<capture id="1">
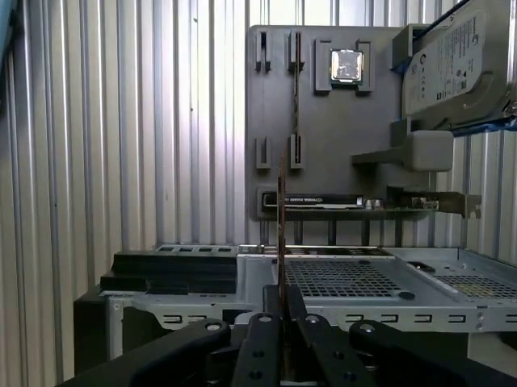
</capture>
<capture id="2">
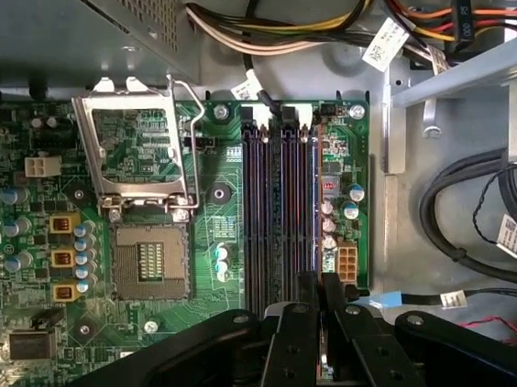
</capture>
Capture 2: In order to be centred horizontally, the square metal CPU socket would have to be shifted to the right.
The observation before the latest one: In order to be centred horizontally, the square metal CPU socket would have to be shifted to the left.
